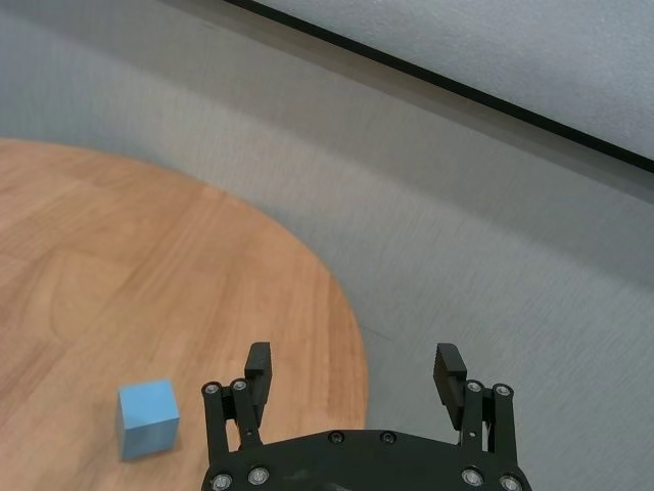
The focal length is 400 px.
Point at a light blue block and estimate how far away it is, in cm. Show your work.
Position in the image: (146, 413)
Edge pixels: (141, 384), (152, 452)
Size in the image = √((152 − 141)² + (452 − 384)²) = 69 px
Real size ≈ 4.1 cm
Distance from the camera = focal length × real size ÷ size in the image = 400 × 4.1 ÷ 69 = 23.8 cm
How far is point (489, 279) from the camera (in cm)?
53.9
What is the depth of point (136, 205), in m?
0.481
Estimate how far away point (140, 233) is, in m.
0.436
